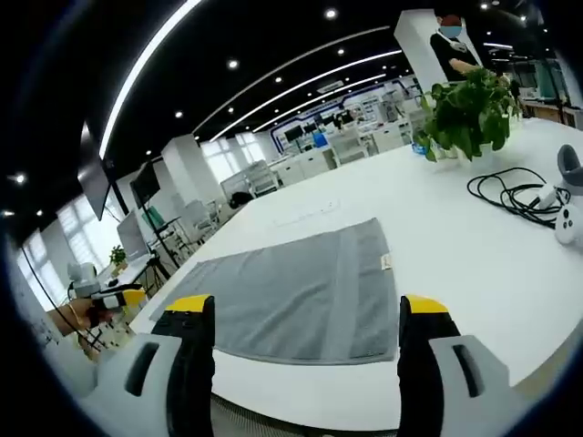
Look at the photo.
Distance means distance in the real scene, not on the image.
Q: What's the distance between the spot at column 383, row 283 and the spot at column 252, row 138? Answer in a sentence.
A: I get 6383 millimeters.
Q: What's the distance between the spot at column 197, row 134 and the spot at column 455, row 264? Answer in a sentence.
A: I get 6172 millimeters.
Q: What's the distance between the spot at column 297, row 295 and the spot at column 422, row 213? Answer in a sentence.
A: I get 325 millimeters.
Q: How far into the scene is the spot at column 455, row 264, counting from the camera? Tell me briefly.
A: Maybe 223 millimeters.
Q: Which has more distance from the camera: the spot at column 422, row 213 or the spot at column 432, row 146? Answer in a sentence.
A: The spot at column 432, row 146 is farther.
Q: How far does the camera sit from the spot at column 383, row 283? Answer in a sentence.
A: It's about 274 millimeters away.
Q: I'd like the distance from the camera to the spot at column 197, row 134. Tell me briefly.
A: Close to 4821 millimeters.
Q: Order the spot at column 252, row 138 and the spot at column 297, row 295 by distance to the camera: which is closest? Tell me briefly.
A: The spot at column 297, row 295.
